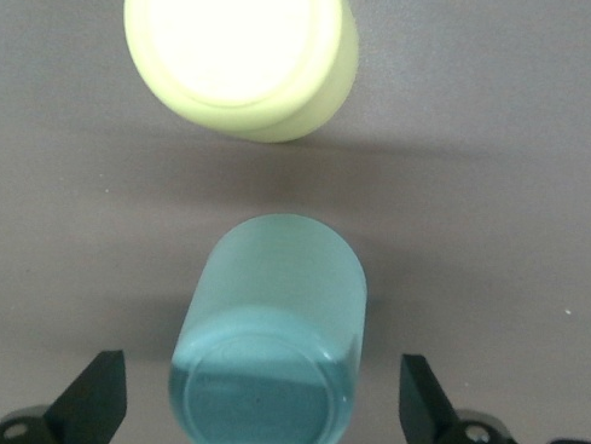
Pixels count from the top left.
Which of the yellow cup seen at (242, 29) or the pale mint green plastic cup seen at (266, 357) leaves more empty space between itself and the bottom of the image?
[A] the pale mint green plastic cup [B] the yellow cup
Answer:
[B] the yellow cup
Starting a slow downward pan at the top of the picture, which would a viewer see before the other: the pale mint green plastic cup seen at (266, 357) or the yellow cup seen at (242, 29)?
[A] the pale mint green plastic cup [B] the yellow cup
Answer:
[B] the yellow cup
